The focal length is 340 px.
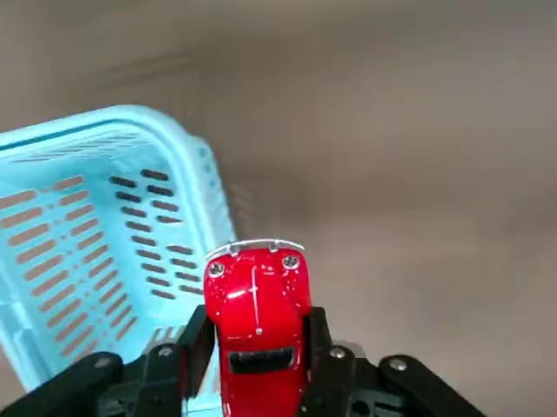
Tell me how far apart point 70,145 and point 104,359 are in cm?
23.3

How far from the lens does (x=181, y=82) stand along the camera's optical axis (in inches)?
16.21

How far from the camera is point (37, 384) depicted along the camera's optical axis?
0.336 meters

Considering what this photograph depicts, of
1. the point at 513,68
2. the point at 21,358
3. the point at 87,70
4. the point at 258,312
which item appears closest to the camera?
the point at 258,312

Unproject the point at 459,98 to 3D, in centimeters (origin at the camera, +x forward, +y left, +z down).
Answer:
(39.8, -21.2, -13.6)

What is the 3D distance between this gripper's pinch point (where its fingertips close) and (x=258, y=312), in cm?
3.2

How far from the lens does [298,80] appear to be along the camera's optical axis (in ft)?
1.322

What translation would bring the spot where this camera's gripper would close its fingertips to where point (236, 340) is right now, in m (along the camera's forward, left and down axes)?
(-0.031, 0.008, -0.003)

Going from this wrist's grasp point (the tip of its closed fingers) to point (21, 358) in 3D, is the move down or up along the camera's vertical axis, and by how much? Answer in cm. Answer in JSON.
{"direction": "down", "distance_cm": 9.2}

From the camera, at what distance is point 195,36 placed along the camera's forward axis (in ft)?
1.299

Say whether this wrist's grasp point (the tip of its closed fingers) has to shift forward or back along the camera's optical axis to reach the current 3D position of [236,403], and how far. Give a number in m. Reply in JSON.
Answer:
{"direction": "back", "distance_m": 0.029}

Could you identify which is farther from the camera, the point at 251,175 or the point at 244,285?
the point at 251,175

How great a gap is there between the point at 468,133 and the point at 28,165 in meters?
0.486

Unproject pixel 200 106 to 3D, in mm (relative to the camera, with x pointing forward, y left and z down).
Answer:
(419, 99, -133)

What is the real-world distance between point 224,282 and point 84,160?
36.6 centimetres

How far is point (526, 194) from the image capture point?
42.5 centimetres

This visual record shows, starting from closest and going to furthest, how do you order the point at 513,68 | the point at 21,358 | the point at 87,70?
the point at 21,358
the point at 513,68
the point at 87,70

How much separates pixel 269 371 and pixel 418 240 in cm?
37.9

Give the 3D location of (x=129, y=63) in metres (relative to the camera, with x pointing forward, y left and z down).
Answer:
(0.409, 0.184, -0.183)

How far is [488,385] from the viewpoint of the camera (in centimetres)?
51.6

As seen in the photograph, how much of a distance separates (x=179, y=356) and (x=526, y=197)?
476 mm

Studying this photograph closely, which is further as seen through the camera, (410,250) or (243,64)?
(410,250)

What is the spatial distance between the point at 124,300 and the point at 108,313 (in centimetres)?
3.7

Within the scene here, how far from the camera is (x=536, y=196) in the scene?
0.425 m

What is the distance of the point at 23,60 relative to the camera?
0.416 meters

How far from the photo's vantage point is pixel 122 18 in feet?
1.296

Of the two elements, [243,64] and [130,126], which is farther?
[243,64]
